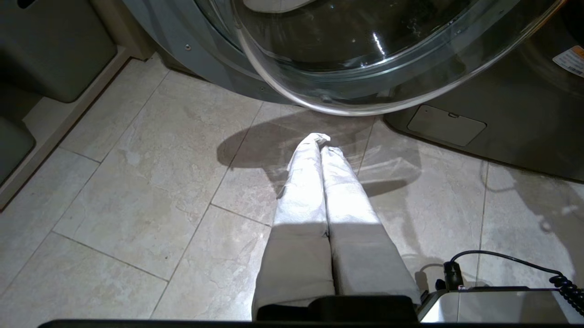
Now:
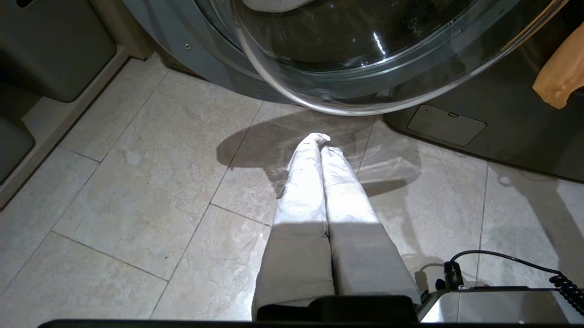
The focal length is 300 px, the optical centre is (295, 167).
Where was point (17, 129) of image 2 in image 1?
[17, 129]
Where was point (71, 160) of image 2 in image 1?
[71, 160]
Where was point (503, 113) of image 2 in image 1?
[502, 114]
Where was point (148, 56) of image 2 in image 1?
[148, 56]
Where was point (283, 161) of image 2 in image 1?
[283, 162]
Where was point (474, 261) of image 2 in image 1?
[474, 261]
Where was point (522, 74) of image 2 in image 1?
[522, 75]
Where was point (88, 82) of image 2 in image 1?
[88, 83]
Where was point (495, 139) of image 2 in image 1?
[495, 139]
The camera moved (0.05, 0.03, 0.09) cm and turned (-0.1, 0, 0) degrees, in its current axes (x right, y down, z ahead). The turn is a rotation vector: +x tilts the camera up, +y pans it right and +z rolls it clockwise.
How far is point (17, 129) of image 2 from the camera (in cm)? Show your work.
Match in image 1: (17, 129)
Lens distortion: small
Corrected for the turn = (17, 129) rotated by (0.1, 0, 0) degrees = (17, 128)
Disparity in y = 128 - 129 = -1 px, too small to triangulate
Depth by eye ≈ 73.4 cm
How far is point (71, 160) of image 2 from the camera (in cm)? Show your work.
Match in image 1: (71, 160)
Lens distortion: small
Corrected for the turn = (71, 160) rotated by (0.1, 0, 0) degrees = (71, 159)
Disparity in y = 159 - 160 = -1 px, too small to triangulate
Depth by eye ≈ 81.4 cm
